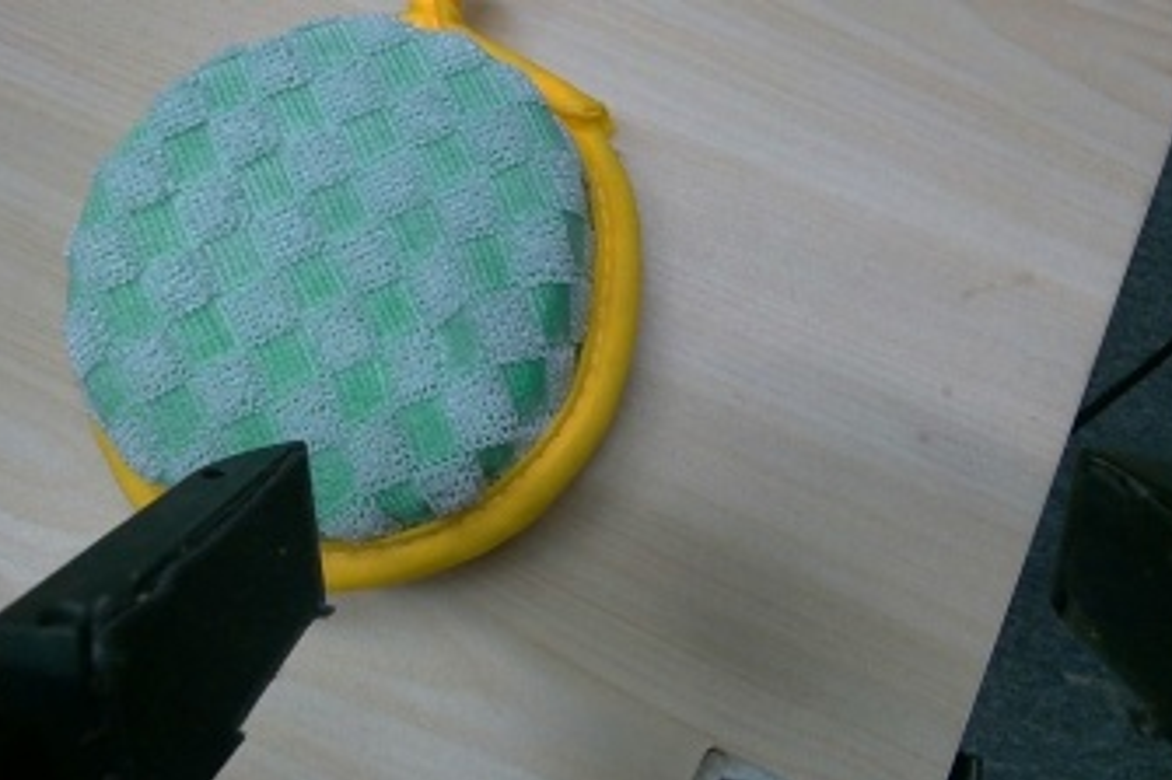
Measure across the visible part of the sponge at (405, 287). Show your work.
Physical size ≈ 11.0 cm
Edges: (82, 385), (635, 219)
Apparent size = √((635 − 82)² + (385 − 219)²) = 577 px
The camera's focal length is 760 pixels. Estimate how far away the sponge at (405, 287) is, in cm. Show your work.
Depth = focal length × physical size ÷ apparent size = 760 × 11.0 ÷ 577 = 14.5 cm
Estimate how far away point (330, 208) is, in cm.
14.1
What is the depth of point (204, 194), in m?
0.143
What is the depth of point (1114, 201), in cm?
16.8
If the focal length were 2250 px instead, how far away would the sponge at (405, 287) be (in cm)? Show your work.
Depth = focal length × physical size ÷ apparent size = 2250 × 11.0 ÷ 577 = 42.9 cm
